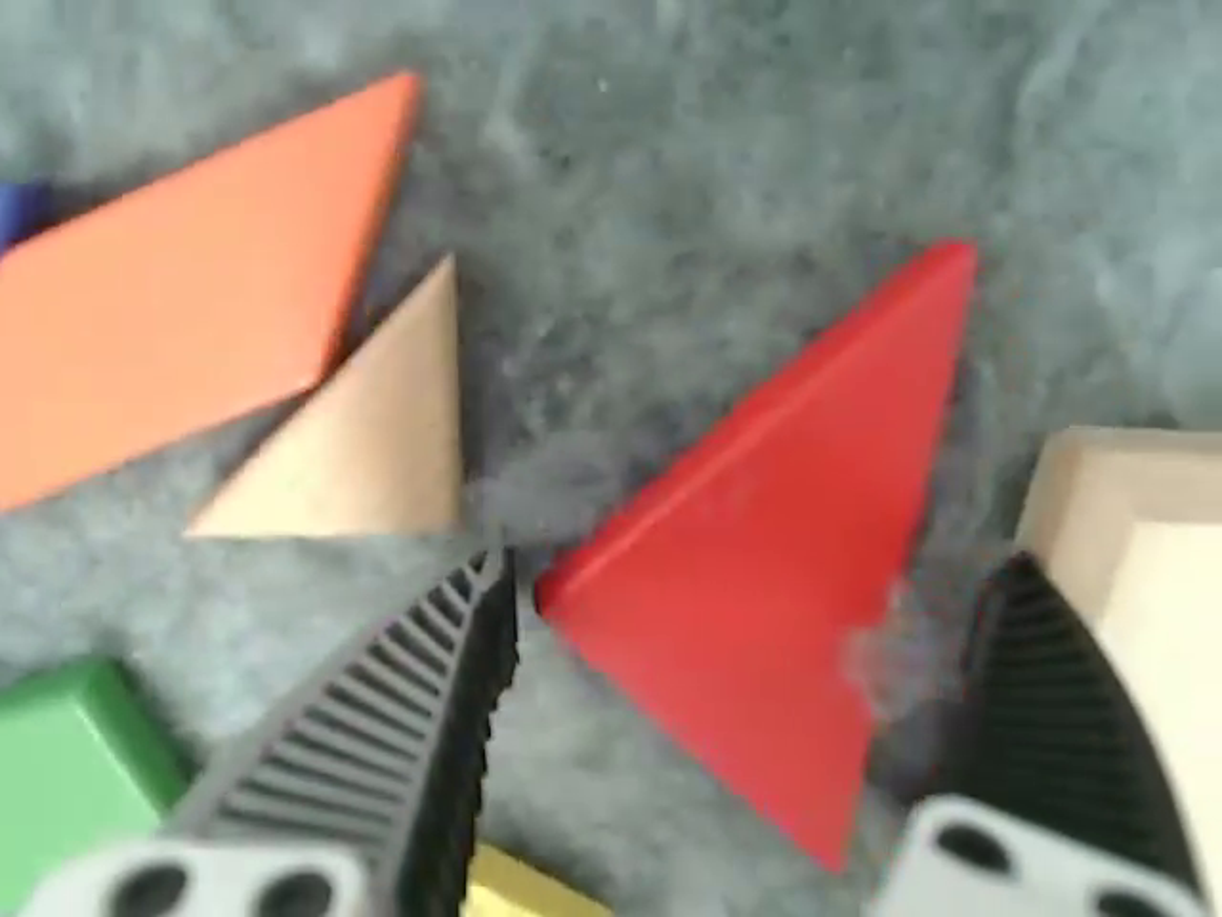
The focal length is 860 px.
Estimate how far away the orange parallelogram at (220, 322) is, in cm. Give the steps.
Actual span ≈ 2.6 cm
Edge pixels: (158, 180), (257, 406)
Span in pixels = √((257 - 158)² + (406 - 180)²) = 247 px
Distance from the camera = focal length · actual span / span in pixels = 860 · 2.6 / 247 = 9.1 cm
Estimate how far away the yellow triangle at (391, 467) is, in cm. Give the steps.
Actual span ≈ 2.3 cm
Edge pixels: (316, 393), (450, 526)
Span in pixels = √((450 - 316)² + (526 - 393)²) = 189 px
Distance from the camera = focal length · actual span / span in pixels = 860 · 2.3 / 189 = 10.5 cm
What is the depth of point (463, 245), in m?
0.104
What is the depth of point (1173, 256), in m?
0.107
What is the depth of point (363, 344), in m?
0.101
